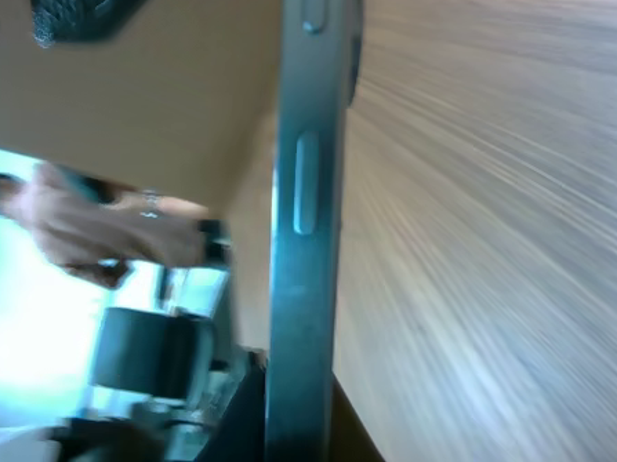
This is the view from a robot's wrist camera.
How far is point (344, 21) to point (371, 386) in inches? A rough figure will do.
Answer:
9 in.
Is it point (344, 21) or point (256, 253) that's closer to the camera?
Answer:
Point (344, 21).
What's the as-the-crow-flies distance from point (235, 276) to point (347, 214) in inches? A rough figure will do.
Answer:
14 in.
